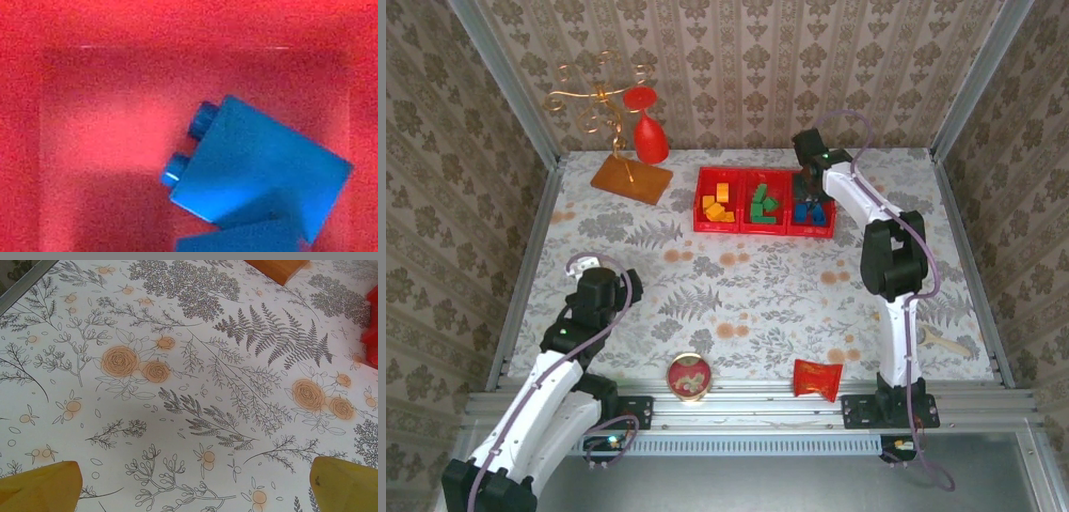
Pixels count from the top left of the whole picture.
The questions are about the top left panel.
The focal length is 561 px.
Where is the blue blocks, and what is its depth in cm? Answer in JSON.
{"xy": [257, 168], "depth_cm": 14.5}
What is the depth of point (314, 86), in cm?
17.7
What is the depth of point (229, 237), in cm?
14.1
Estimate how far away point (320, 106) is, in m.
0.177
